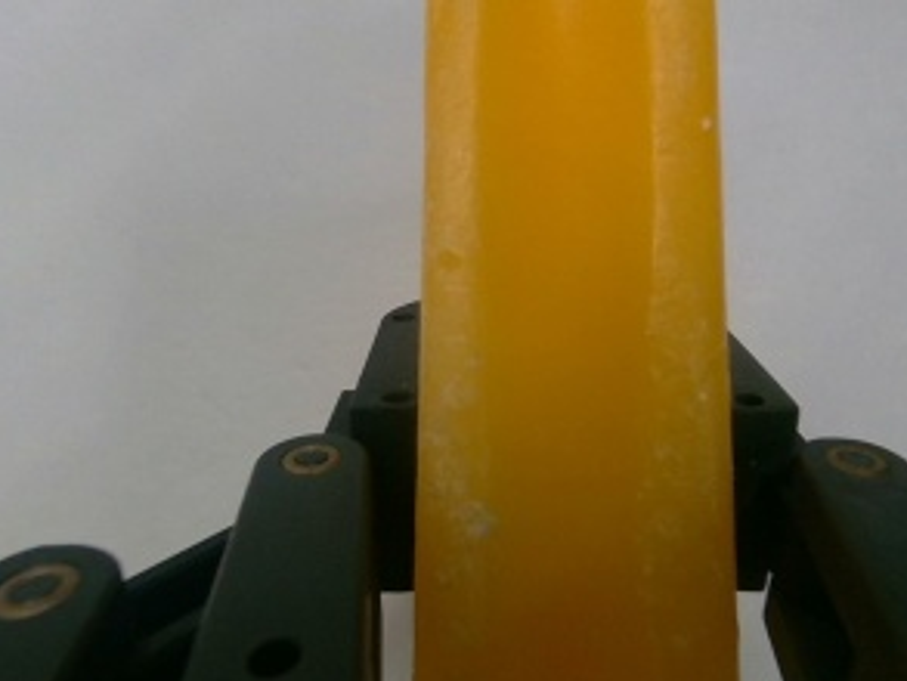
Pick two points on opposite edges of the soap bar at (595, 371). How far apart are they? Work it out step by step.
True size ≈ 3.3 cm
Endpoints: (422, 371), (725, 371)
Apparent size = 725 − 422 = 303 px
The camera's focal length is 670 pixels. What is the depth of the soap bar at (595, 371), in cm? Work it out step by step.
Distance = focal length × true size ÷ apparent size = 670 × 3.3 ÷ 303 = 7.3 cm
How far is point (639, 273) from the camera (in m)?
0.073
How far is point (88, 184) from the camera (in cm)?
14.7
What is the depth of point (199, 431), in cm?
14.1
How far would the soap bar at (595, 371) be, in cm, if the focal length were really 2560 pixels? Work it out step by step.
Distance = focal length × true size ÷ apparent size = 2560 × 3.3 ÷ 303 = 27.9 cm
